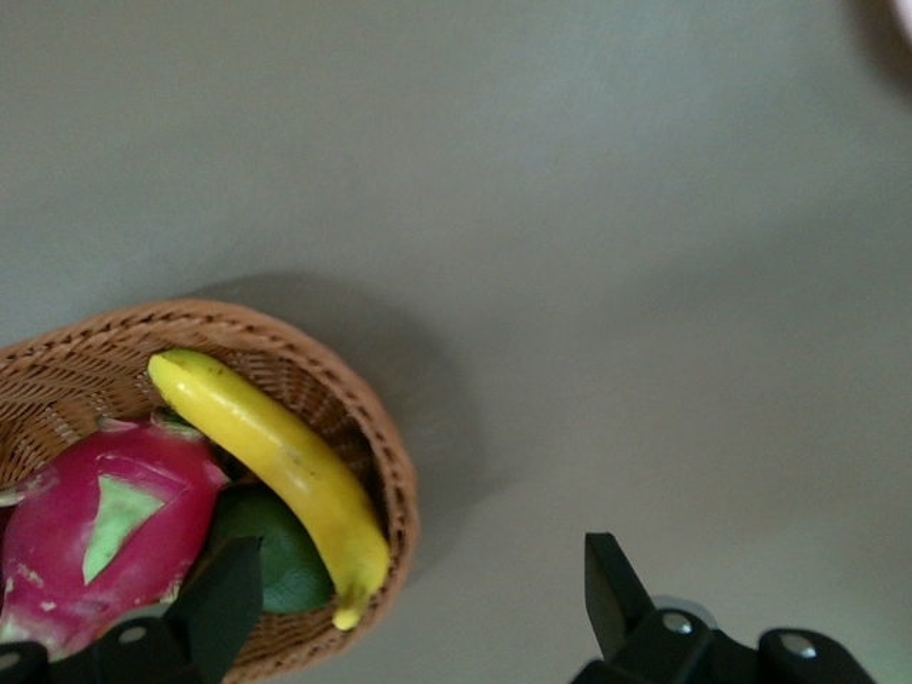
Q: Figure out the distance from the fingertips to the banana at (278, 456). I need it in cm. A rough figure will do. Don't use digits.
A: Seventeen centimetres.
